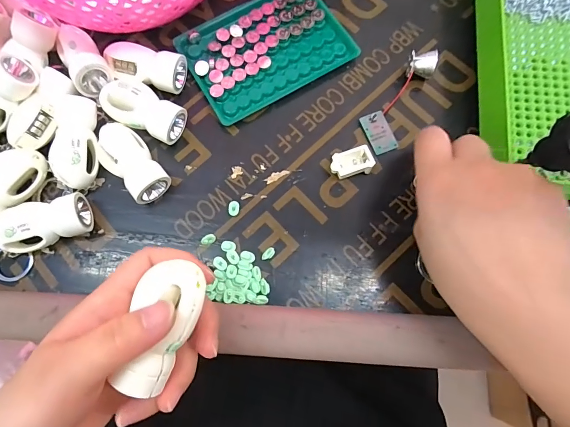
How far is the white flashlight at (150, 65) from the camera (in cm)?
28.2
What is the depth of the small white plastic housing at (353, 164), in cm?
26.2
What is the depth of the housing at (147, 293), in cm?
17.4
